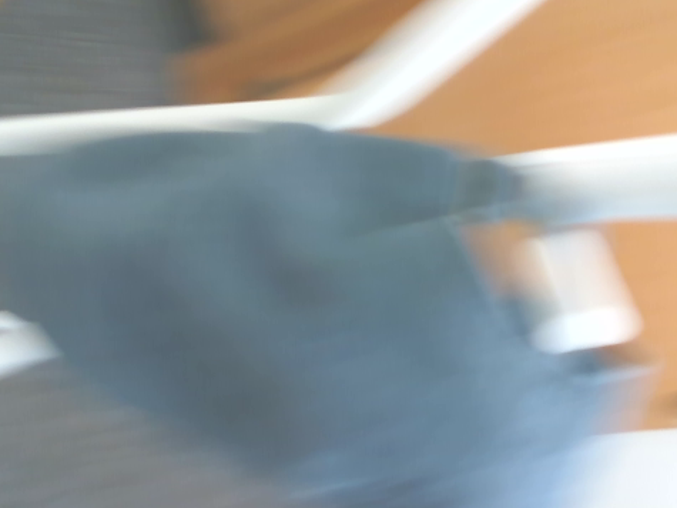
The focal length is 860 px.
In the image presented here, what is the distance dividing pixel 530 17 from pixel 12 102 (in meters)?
0.870

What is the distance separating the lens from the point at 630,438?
1655 mm

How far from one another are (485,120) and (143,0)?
2.368 feet

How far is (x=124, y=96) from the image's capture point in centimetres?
164.7

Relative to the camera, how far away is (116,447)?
1.449 meters

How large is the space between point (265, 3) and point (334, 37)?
0.185m

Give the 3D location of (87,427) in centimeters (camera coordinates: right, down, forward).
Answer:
(-40.0, 27.6, 141.4)

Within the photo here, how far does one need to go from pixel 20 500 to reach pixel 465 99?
965 millimetres

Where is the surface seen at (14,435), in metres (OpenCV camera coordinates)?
(-0.480, 0.270, 1.324)

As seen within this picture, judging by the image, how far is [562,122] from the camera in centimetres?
144.9

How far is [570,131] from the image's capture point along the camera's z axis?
1.447 meters

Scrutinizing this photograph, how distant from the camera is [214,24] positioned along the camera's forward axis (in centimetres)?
179.6

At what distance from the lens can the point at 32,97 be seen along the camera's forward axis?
58.28 inches

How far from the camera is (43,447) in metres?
1.357

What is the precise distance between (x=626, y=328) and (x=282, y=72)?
0.810 metres

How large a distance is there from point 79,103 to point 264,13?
0.409m

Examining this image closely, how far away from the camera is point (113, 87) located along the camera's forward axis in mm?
1626

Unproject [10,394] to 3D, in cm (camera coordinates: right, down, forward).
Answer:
(-48.8, 20.9, 132.7)
